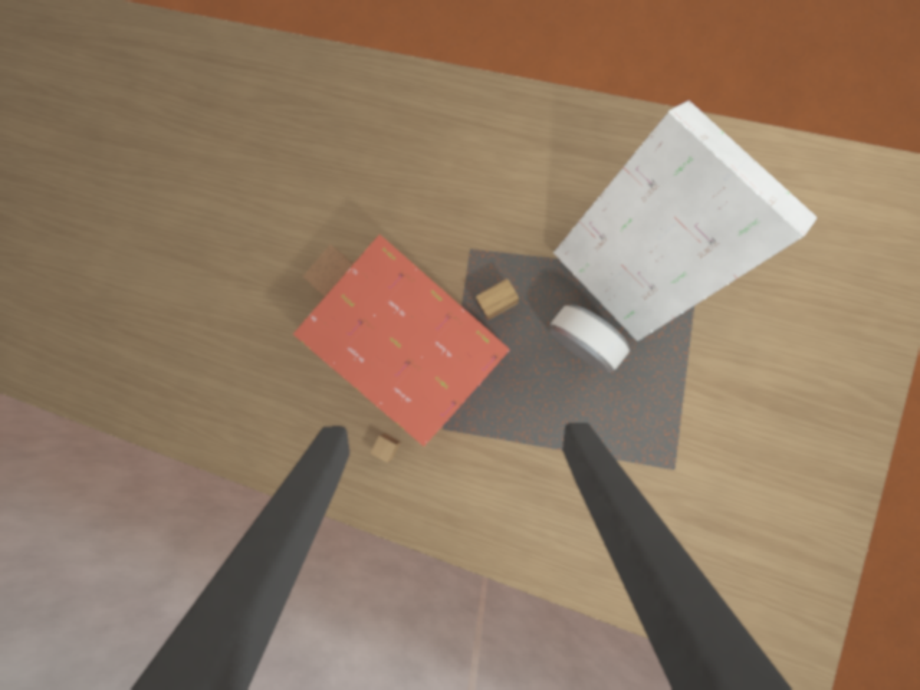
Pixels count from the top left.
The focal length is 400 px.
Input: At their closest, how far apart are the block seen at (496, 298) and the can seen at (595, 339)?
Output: 4.8 cm.
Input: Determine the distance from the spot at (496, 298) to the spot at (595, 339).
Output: 12.5 cm.
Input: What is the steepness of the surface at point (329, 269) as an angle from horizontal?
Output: 0 degrees.
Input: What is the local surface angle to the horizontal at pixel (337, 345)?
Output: 11 degrees.
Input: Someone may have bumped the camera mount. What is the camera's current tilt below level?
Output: 82 degrees.
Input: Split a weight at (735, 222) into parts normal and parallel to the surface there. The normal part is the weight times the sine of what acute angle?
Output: 33 degrees.
